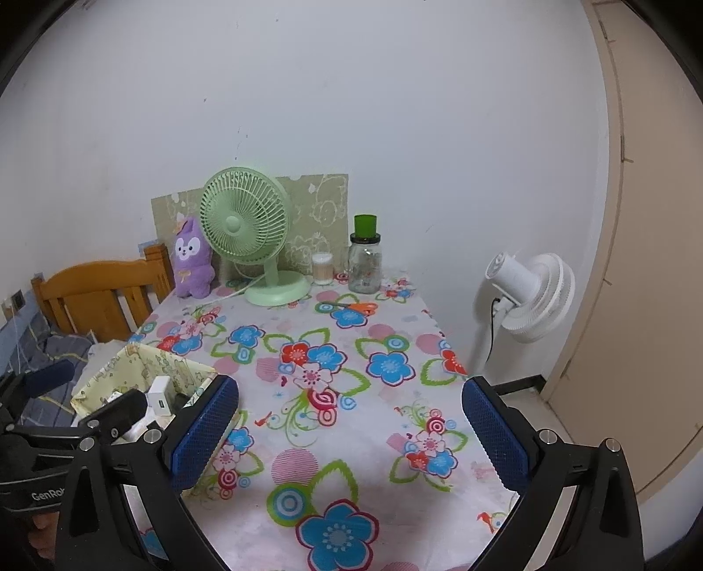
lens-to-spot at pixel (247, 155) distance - 60.6 centimetres
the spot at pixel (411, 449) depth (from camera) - 29.7 centimetres
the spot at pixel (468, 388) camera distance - 10.5 centimetres
